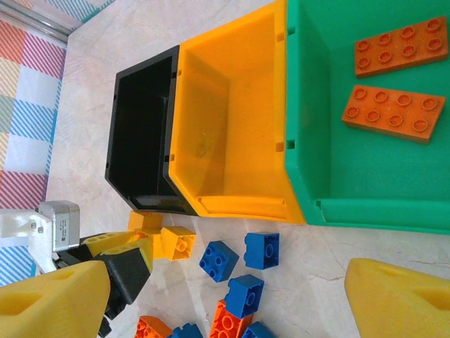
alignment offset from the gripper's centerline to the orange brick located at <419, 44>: 153 millimeters to the right, 66 millimeters up
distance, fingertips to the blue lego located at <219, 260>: 210 millimeters
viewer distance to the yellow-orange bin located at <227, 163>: 323 millimeters
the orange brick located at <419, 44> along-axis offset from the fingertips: 169 millimeters
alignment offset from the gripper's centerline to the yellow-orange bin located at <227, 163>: 4 millimeters to the right, 64 millimeters down
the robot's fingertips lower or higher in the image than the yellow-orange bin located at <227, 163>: lower
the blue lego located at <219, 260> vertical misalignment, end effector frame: 143 millimeters down
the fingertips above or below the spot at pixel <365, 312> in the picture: above
